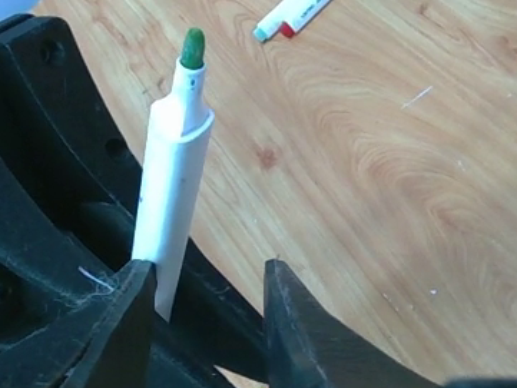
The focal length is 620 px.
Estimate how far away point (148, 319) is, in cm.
12.8
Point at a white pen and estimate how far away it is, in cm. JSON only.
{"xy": [181, 115], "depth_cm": 11.7}
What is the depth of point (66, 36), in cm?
17.1
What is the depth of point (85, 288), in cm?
15.5
